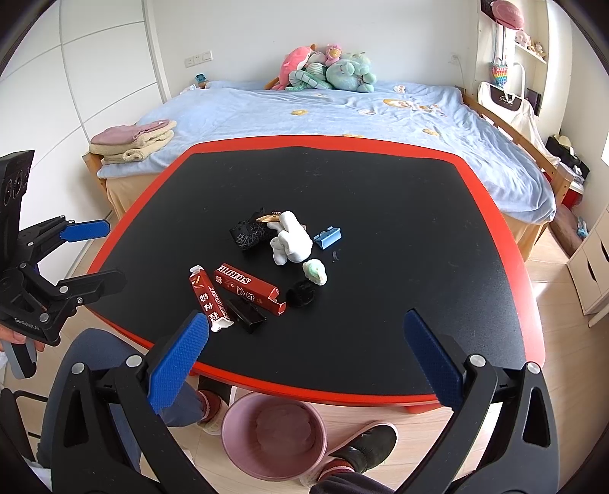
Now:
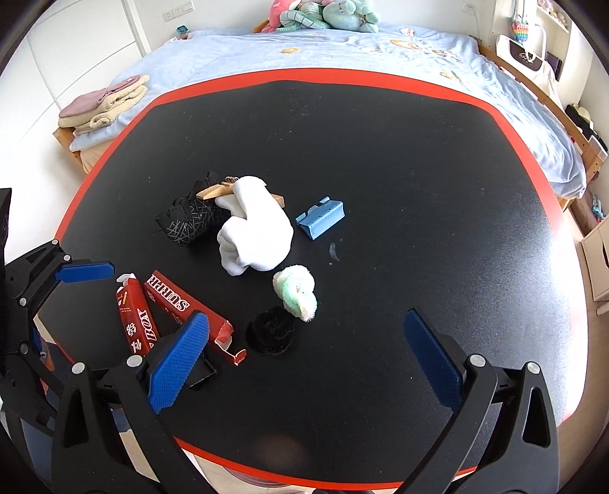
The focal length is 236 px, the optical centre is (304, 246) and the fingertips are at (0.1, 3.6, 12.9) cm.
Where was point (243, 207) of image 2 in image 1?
[285, 228]
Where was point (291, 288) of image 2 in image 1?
[313, 268]
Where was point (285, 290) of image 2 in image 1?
[310, 269]
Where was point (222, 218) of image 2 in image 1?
[269, 235]
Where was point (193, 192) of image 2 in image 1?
[252, 218]
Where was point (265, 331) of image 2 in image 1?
[300, 289]
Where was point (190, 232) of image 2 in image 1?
[250, 241]
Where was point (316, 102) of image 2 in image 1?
[324, 165]
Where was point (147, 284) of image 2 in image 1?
[217, 271]
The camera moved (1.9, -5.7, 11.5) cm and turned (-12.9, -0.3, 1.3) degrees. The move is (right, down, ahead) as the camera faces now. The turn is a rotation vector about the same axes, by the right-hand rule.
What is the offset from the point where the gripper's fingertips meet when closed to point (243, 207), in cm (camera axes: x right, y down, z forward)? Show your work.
Match in image 1: (285, 228)
Lens distortion: too large to triangulate
Depth by eye: about 14.2 cm
Right of the camera = (x - centre x) * depth / focal length = (243 - 304) * 14.2 / 236 = -3.7 cm
Down from the camera = (y - centre y) * depth / focal length = (207 - 246) * 14.2 / 236 = -2.3 cm
From the fingertips = (right, down, depth) - fingertips = (-3.7, -2.3, 14.2) - (0.1, 3.6, 12.9) = (-3.8, -5.9, 1.3) cm
Is that point where the fingertips would close? no
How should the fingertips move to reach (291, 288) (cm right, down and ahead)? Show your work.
Match in image 1: (313, 268)
Lens distortion: small
With the camera's turn undone = (313, 268) rotated by (12.9, 0.3, -1.3) degrees = (314, 214)
Disparity in y = 214 - 288 = -74 px
Pixels from centre = 214 - 246 = -32 px
Depth = (focal length * move down - pixels from centre * move ahead) / disparity = (236 * (-5.7) - (-32) * 11.5) / (-74) = (-1345.2 - (-368)) / (-74) = -977.2 / (-74) = 13.2 cm
Right of the camera = (x - centre x) * depth / focal length = (291 - 304) * 13.2 / 236 = -0.7 cm
Down from the camera = (y - centre y) * depth / focal length = (288 - 246) * 13.2 / 236 = 2.3 cm
From the fingertips = (right, down, depth) - fingertips = (-0.7, 2.3, 13.2) - (0.1, 3.6, 12.9) = (-0.8, -1.3, 0.3) cm
Is that point where the fingertips would close? maybe
